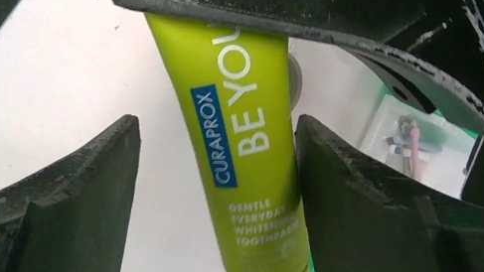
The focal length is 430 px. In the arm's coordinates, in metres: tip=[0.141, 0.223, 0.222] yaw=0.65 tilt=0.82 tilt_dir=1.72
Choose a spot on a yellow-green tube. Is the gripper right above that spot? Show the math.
Yellow-green tube: pixel (226, 62)
Spot straight below the gripper: (217, 123)
Offset right in the image ≈ -0.009 m, after correcting for the viewing angle (in raw pixels, the point is right of the landing spot)
Offset up in the image ≈ 0.026 m
Image right, in the arm's axes = (cos(yaw), sin(yaw)) = (cos(0.65), sin(0.65)) = (0.796, 0.605)
Image up, in the arm's axes = (-sin(yaw), cos(yaw)) = (-0.605, 0.796)
Move = offset right · image right + offset up · image up = -0.009 · (0.796, 0.605) + 0.026 · (-0.605, 0.796) = (-0.023, 0.015) m
Goal = tip + move = (0.141, 0.223) + (-0.023, 0.015) = (0.118, 0.238) m
Length of the move = √((-0.023)² + 0.015²) = 0.027 m
Lined up (within 0.02 m)? 0.027 ≥ 0.02, so no
